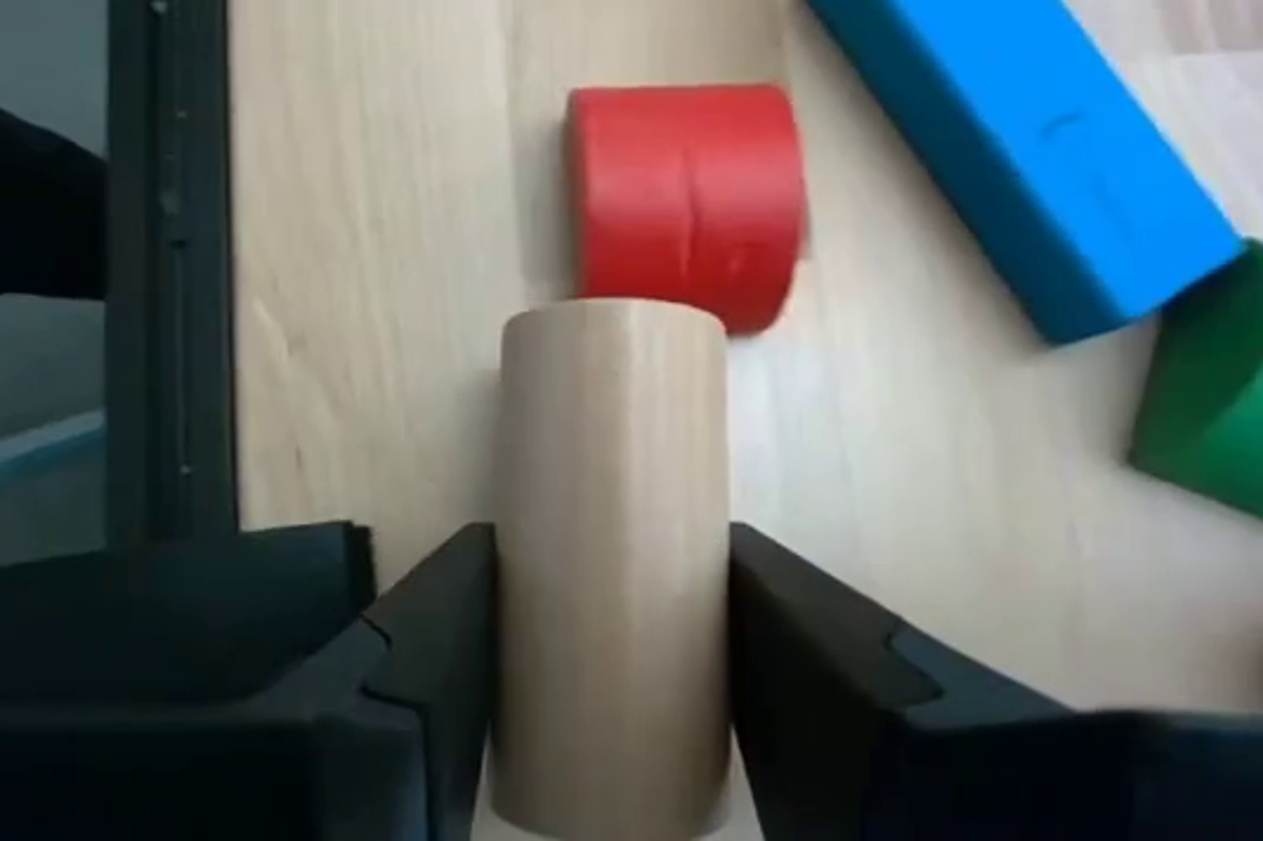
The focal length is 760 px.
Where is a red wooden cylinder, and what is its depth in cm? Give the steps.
Location: (685, 201)
Opposite edges: (573, 213), (804, 207)
Size in pixels = √((804 - 573)² + (213 - 207)²) = 231 px
Physical size ≈ 3.1 cm
Distance = focal length × physical size / size in pixels = 760 × 3.1 / 231 = 10.2 cm
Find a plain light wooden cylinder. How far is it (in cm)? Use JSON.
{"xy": [614, 558], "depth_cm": 8.4}
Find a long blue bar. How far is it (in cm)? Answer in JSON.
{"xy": [1023, 135], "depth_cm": 10.8}
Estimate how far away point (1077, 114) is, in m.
0.108
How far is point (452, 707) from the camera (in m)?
0.070
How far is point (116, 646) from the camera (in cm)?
10.0
